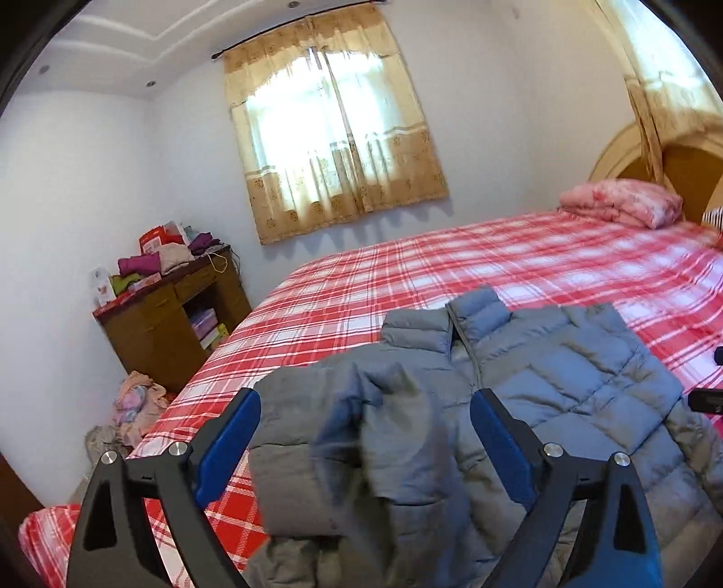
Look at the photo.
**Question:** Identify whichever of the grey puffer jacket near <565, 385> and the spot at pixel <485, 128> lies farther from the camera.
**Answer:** the spot at pixel <485, 128>

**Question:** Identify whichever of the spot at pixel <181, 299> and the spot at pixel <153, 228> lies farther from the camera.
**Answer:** the spot at pixel <153, 228>

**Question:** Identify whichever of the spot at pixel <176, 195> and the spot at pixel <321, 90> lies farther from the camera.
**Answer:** the spot at pixel <176, 195>

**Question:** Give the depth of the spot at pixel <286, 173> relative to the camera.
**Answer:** 6.3 ft

